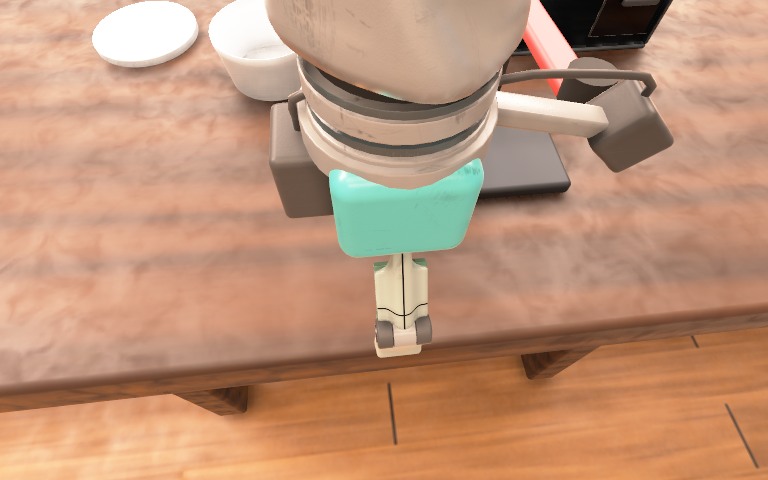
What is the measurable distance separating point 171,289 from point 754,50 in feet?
2.21

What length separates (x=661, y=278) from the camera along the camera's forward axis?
338mm

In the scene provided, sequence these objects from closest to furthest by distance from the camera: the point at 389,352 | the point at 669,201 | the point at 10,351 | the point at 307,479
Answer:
1. the point at 389,352
2. the point at 10,351
3. the point at 669,201
4. the point at 307,479

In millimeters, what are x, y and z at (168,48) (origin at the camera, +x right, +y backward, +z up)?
(-241, -469, 214)

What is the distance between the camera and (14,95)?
0.44 metres

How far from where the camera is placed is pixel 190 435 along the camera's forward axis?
0.98m

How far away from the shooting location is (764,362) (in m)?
1.09

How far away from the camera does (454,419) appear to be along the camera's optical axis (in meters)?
1.01

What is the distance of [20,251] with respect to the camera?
344 millimetres

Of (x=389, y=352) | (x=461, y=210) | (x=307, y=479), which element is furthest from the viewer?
(x=307, y=479)

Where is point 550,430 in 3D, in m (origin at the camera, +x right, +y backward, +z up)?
(0.396, -0.997, -0.453)

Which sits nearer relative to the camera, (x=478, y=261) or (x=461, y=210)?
(x=461, y=210)

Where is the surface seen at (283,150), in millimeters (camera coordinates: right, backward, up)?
(-35, -147, 31)

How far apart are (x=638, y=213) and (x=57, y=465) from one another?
4.079ft

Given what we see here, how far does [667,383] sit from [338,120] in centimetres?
125.0

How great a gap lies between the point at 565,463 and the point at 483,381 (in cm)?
24.7

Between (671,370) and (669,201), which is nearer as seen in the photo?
(669,201)

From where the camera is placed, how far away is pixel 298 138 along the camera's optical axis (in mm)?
150

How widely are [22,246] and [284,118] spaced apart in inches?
12.92

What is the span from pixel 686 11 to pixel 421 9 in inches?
24.81

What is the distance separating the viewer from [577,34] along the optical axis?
1.617 feet

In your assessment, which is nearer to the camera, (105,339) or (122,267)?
(105,339)

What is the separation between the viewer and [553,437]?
0.99 meters
